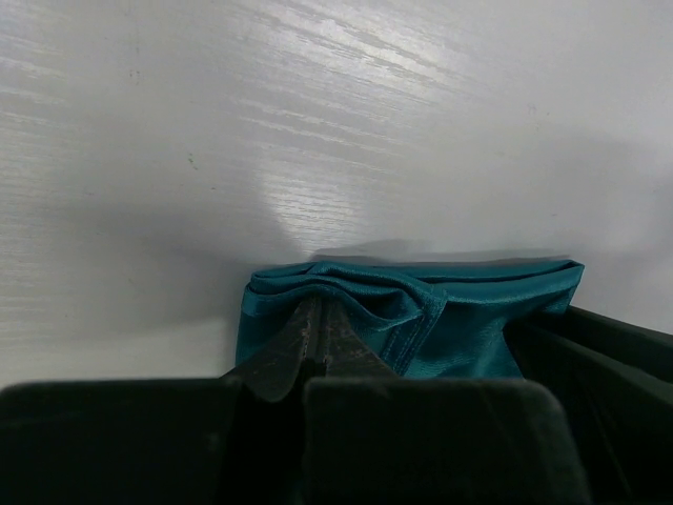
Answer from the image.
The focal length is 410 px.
Is it more than 10 centimeters from the camera to the surface at (412, 320)? (yes/no)

yes

Tell me which of the surface at (626, 220) and the surface at (305, 359) is more distant from the lens.

surface at (626, 220)

Which is the more faraway one, the surface at (124, 91) or the surface at (538, 471)?

surface at (124, 91)

Can you see whether the surface at (97, 73) or the surface at (23, 331) is farther from the camera?

surface at (23, 331)

What's the straight distance from the surface at (626, 220) over to the surface at (124, 91) in cm? Just the number.

23.4

